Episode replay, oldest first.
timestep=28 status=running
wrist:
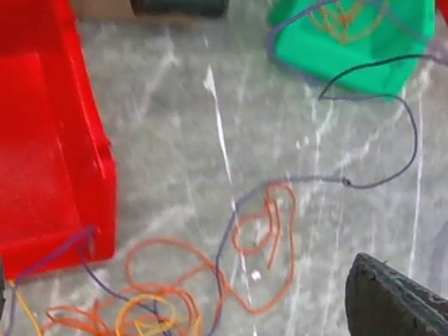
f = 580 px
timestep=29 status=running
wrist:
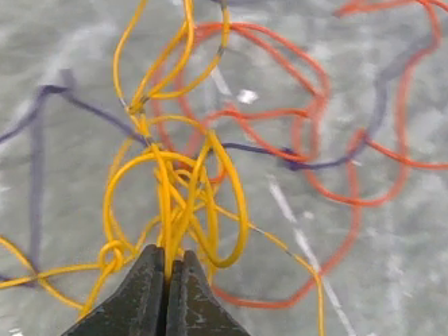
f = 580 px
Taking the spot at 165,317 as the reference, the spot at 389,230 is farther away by 6.8 inches.
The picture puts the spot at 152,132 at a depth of 10.0 inches.
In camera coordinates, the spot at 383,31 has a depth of 11.9 inches.
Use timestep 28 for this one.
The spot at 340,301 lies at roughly 18.3 inches from the camera.
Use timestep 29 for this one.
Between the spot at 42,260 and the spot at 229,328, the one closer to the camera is the spot at 229,328.
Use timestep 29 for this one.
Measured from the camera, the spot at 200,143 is 10.2 inches away.
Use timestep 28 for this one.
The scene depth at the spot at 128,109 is 17.8 inches.
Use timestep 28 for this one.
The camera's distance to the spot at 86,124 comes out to 13.8 inches.
